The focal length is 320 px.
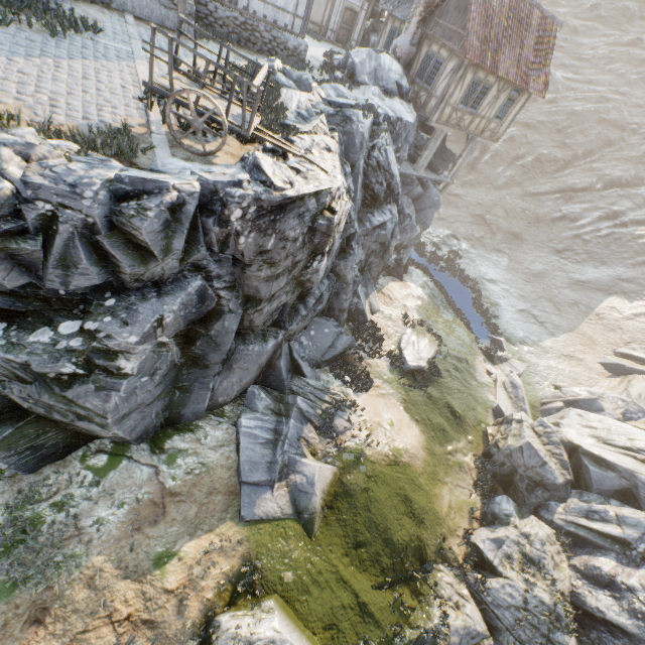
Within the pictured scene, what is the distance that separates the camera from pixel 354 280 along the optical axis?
1384 cm

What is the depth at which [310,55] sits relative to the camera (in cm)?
1809

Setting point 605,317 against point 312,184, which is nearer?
point 312,184

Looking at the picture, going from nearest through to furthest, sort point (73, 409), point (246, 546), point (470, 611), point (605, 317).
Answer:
1. point (73, 409)
2. point (246, 546)
3. point (470, 611)
4. point (605, 317)

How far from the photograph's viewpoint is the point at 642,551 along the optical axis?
1135cm

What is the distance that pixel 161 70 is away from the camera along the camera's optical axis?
9164mm

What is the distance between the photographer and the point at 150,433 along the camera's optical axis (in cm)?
889

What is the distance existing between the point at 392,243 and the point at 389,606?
14.7 meters

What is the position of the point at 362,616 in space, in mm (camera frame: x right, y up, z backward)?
(1097, -8099, -8891)

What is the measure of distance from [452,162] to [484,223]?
45.9 ft

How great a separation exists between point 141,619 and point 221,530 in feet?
7.17

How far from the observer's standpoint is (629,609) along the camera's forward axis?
32.8 feet

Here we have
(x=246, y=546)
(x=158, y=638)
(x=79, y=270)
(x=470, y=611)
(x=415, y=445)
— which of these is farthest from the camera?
(x=415, y=445)

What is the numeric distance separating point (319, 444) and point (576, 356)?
2332 centimetres

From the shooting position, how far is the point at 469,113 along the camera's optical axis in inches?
736

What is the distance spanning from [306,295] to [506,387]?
15.3 meters

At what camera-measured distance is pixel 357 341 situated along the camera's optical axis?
599 inches

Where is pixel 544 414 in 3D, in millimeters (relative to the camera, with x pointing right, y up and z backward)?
(13394, -5558, -19438)

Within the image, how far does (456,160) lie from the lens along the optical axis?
22297mm

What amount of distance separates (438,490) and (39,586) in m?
12.1

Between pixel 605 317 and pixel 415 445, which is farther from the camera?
pixel 605 317

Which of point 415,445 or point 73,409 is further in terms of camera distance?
point 415,445

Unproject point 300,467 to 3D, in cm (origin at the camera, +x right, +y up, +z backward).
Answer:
(-68, -454, -1013)
